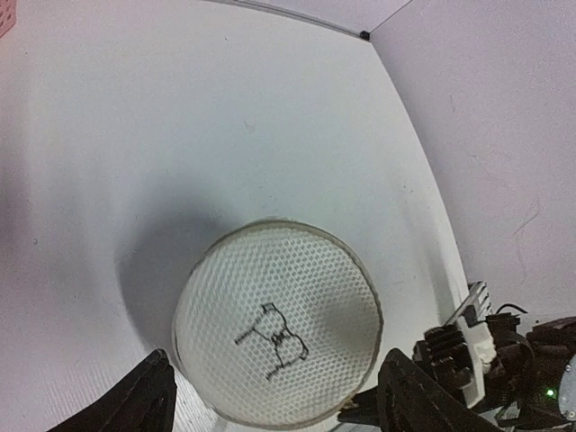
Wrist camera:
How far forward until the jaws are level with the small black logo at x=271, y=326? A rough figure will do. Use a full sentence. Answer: Along the tool axis, the small black logo at x=271, y=326 sits beyond the tool tip by 9 cm.
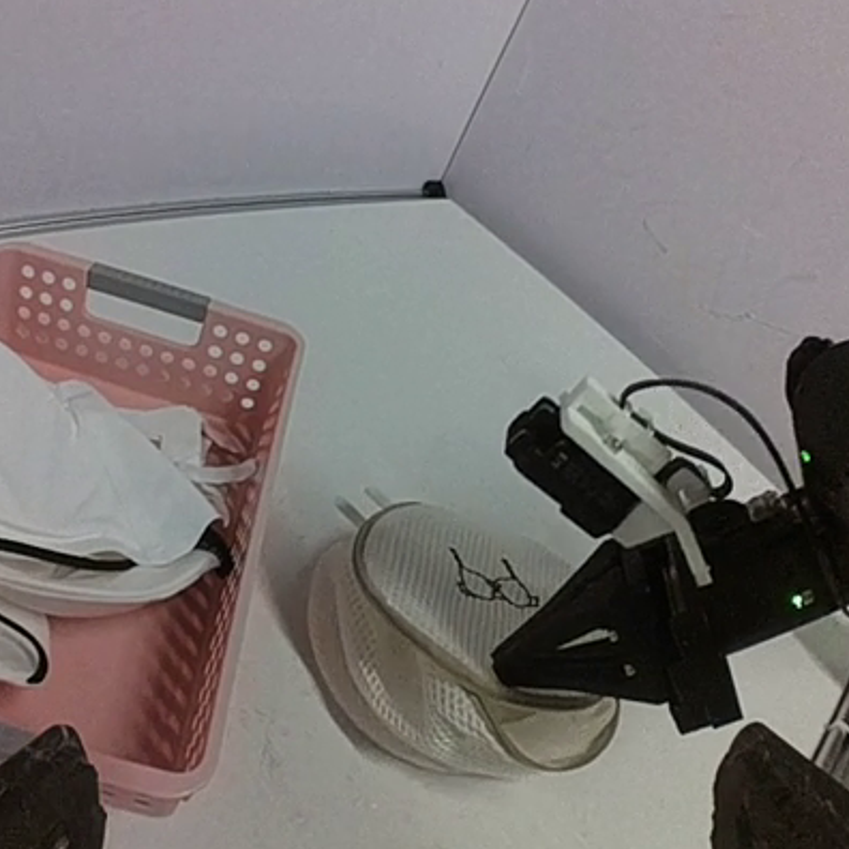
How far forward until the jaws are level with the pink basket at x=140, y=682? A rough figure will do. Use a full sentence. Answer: Along the tool axis, the pink basket at x=140, y=682 sits beyond the tool tip by 17 cm.
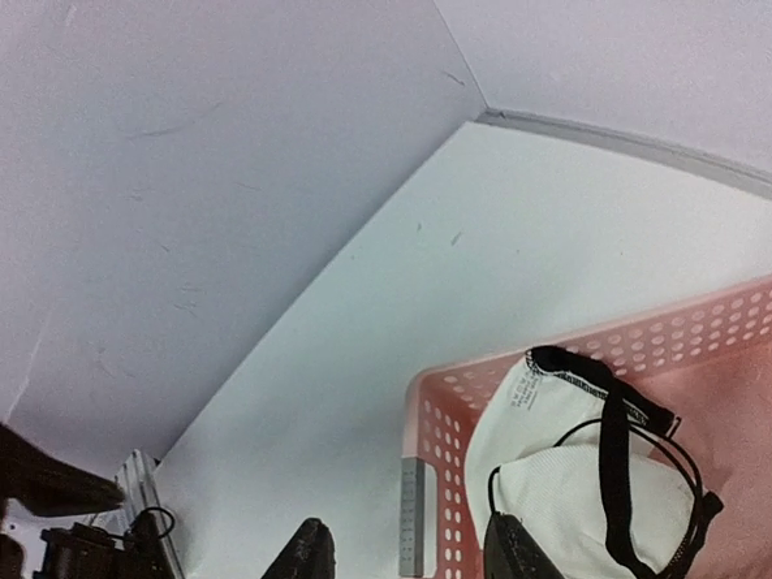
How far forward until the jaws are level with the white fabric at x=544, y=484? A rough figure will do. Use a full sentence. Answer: Along the tool axis, the white fabric at x=544, y=484 sits beyond the tool tip by 12 cm.
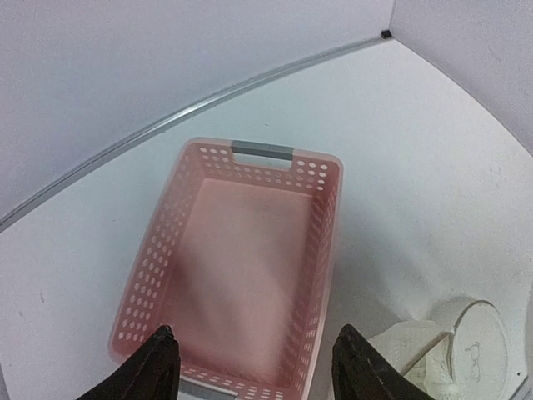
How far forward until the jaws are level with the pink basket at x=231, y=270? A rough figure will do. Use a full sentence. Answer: Along the tool axis, the pink basket at x=231, y=270 sits beyond the tool tip by 22 cm.
